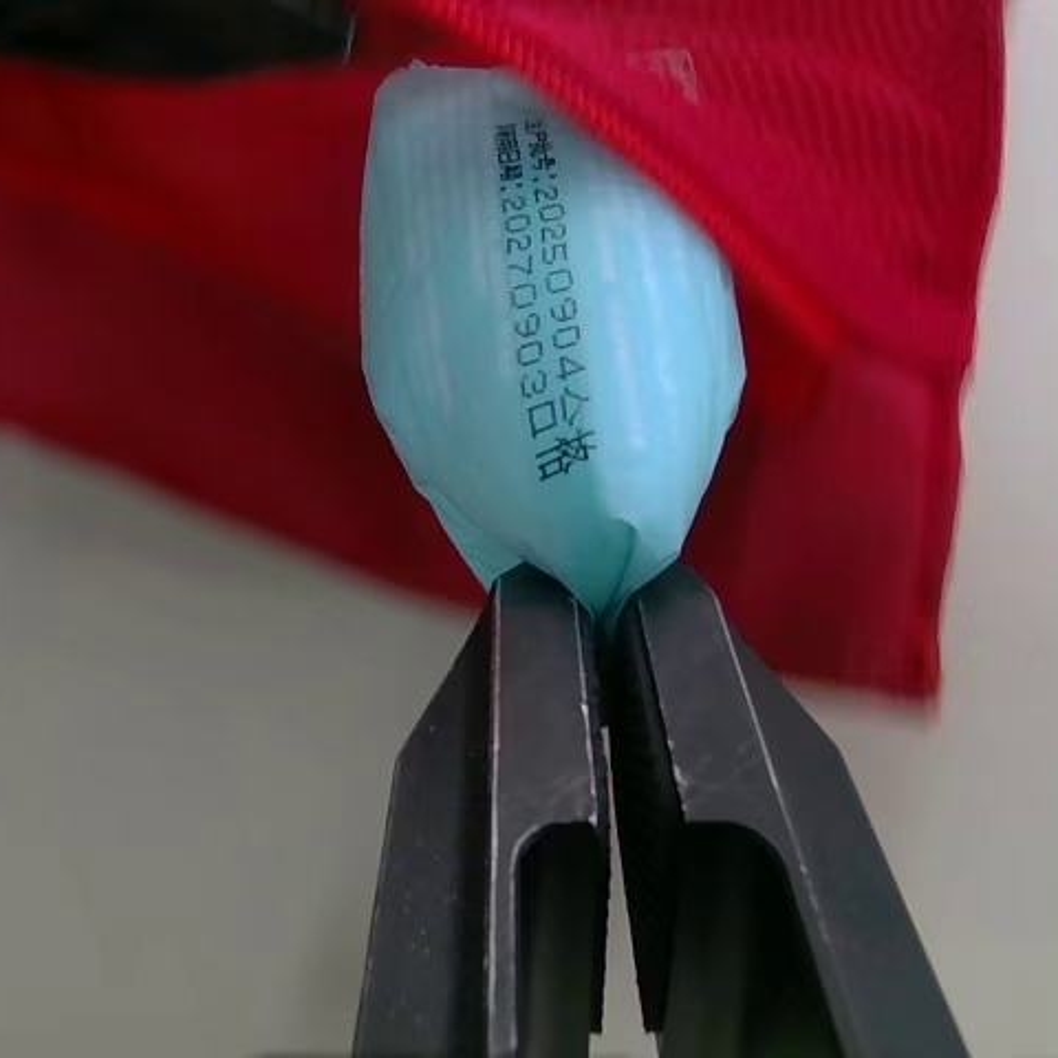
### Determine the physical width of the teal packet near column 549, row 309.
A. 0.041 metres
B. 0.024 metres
A

